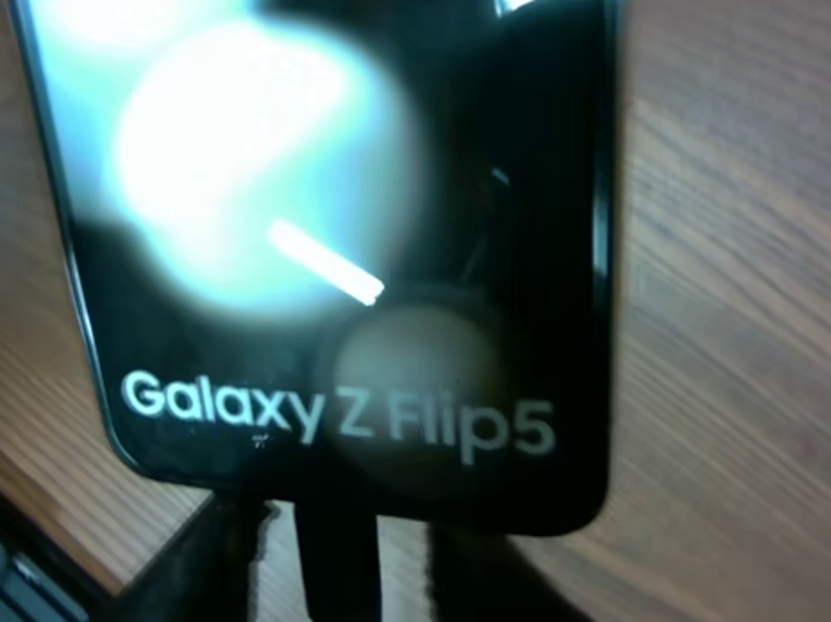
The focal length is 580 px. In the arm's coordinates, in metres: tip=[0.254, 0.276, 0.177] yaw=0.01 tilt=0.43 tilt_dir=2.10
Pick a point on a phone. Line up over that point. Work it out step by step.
Phone: pixel (331, 140)
Where the gripper would land: (354, 510)
Offset right in the image ~ 0.006 m (measured in the arm's xy plane; from this camera angle, the point appears left of the landing spot)
Offset up in the image ~ 0.052 m
Image right, in the arm's axes = (cos(yaw), sin(yaw)) = (cos(0.01), sin(0.01)) = (1.000, 0.010)
Image up, in the arm's axes = (-sin(yaw), cos(yaw)) = (-0.010, 1.000)
Move = offset right * image right + offset up * image up = 0.006 * (1.000, 0.010) + 0.052 * (-0.010, 1.000) = (0.005, 0.052) m
New position = tip + move = (0.254, 0.276) + (0.005, 0.052) = (0.259, 0.328) m
Length of the move = sqrt(0.005**2 + 0.052**2) = 0.052 m
Lined up before moving (within 0.02 m)? 0.052 >= 0.02, so no
